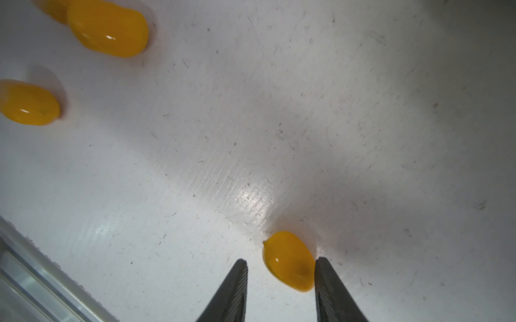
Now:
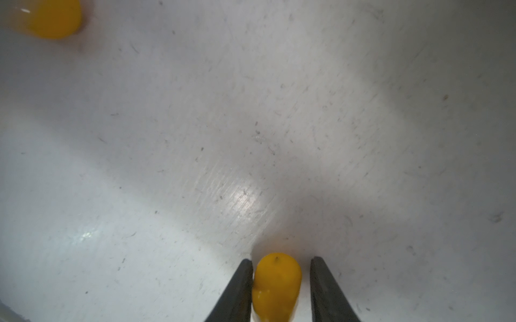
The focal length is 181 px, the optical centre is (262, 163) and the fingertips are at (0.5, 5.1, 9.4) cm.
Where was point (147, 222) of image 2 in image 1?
[186, 204]
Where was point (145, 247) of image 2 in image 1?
[183, 224]
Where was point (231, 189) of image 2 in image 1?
[257, 177]
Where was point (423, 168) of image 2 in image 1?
[417, 162]
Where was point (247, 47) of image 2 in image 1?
[275, 63]
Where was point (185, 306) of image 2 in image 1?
[213, 277]
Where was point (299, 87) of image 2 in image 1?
[316, 95]
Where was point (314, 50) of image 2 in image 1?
[328, 66]
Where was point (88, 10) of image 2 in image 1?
[152, 34]
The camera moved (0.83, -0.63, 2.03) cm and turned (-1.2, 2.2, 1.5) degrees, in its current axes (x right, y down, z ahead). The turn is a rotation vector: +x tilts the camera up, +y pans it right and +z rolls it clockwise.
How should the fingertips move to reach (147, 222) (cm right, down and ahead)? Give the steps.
Match in image 1: (186, 204)
Lens distortion: small
Without the rotation = (186, 204) rotated by (1.2, -2.2, -1.5) degrees = (179, 203)
Parallax in x = 179 - 147 = 32 px
Pixels from centre = 179 - 262 = -83 px
Depth = (focal length * move right - pixels from centre * move ahead) / parallax = (181 * 0.83 - (-83) * 2.03) / 32 = (150.23 - (-168.49)) / 32 = 318.72 / 32 = 10.0 cm
Right of the camera ~ -6.3 cm
Down from the camera ~ 3.0 cm
From the fingertips = (right, down, depth) - fingertips = (-6.3, 3.0, 10.0) - (0.5, 5.1, 9.4) = (-6.8, -2.1, 0.6) cm
Would closing now pinch that exact spot? no
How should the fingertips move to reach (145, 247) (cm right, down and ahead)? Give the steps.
Match in image 1: (183, 224)
Lens distortion: small
Without the rotation = (183, 224) rotated by (1.2, -2.2, -1.5) degrees = (177, 223)
Parallax in x = 177 - 145 = 32 px
Pixels from centre = 177 - 262 = -85 px
Depth = (focal length * move right - pixels from centre * move ahead) / parallax = (181 * 0.83 - (-85) * 2.03) / 32 = (150.23 - (-172.55)) / 32 = 322.78 / 32 = 10.1 cm
Right of the camera ~ -6.6 cm
Down from the camera ~ 4.4 cm
From the fingertips = (right, down, depth) - fingertips = (-6.6, 4.4, 10.1) - (0.5, 5.1, 9.4) = (-7.1, -0.7, 0.7) cm
Would closing now pinch that exact spot? no
